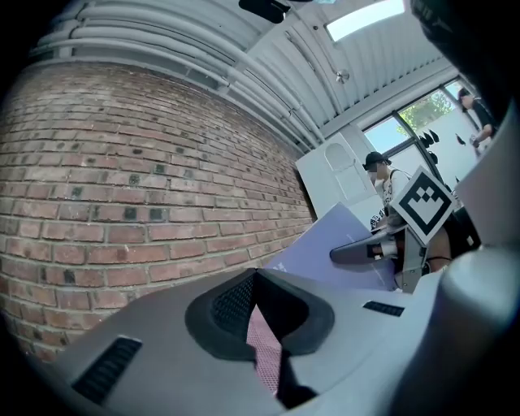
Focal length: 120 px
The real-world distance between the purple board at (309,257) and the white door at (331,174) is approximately 105.2 cm.
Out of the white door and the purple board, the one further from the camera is the white door.
